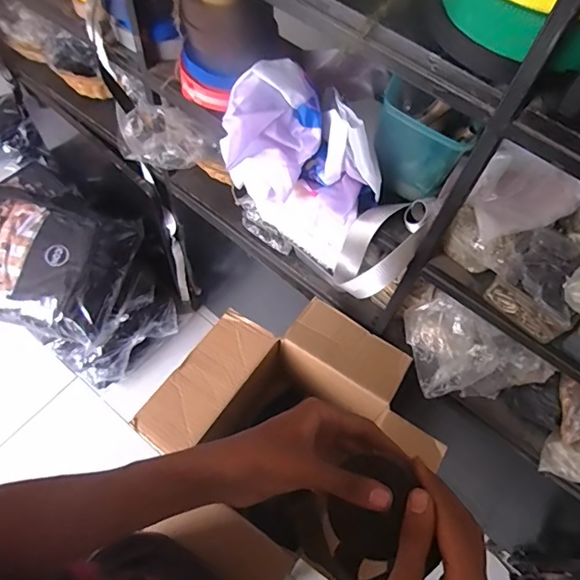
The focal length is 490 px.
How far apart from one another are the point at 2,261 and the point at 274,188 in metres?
0.73

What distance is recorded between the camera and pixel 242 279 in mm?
1576

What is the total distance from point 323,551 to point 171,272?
2.705ft

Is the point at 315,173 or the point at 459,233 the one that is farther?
the point at 315,173

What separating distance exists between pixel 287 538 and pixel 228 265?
88.7 centimetres

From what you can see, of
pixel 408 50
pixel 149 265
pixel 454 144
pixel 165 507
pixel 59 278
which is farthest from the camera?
pixel 149 265

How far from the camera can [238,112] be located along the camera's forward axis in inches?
26.22

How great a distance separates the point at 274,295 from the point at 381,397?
802 mm

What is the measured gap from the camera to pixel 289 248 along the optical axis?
3.220ft

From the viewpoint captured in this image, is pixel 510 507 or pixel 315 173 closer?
pixel 315 173

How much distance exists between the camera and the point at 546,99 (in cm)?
45.8

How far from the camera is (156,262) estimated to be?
128.5cm

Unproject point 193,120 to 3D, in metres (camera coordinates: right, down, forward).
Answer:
(-0.176, -0.307, 0.883)

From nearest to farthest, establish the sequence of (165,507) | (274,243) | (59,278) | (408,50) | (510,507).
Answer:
(165,507)
(408,50)
(274,243)
(59,278)
(510,507)

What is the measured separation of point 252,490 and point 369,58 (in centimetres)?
75.3

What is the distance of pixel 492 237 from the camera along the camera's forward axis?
2.030ft

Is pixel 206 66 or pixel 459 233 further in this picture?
pixel 206 66

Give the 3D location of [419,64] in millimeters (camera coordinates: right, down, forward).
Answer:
(131, -228, 492)

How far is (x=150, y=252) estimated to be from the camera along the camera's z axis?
1.27 meters

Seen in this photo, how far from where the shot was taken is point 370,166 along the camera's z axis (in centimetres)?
65.3

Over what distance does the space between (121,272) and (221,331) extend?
0.45 metres

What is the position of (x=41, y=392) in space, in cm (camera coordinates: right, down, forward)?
(-78.4, 32.3, 153.7)

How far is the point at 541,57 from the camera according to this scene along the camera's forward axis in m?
0.41
